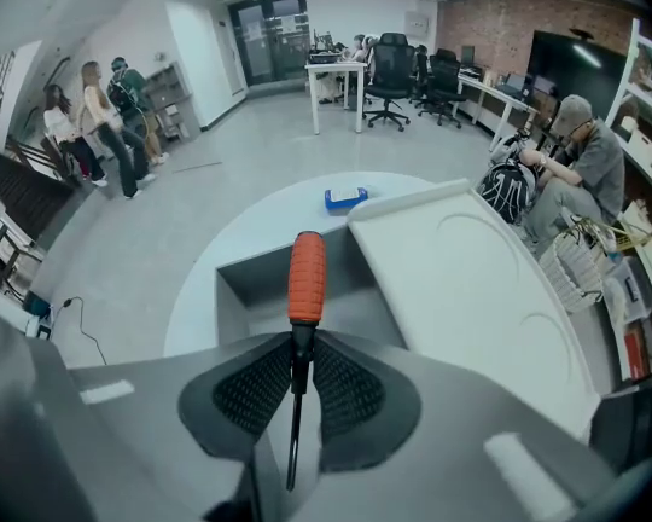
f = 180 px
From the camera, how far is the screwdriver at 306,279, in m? That's 0.118 metres.
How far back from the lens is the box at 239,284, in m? Its depth is about 0.180 metres.
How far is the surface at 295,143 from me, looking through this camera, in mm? Close to 1723 millimetres.
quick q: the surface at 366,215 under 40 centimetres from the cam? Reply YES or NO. YES.
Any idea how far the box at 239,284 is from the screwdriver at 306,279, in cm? Roughly 10.0 centimetres.
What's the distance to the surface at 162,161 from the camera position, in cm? Maybe 179.6 centimetres.
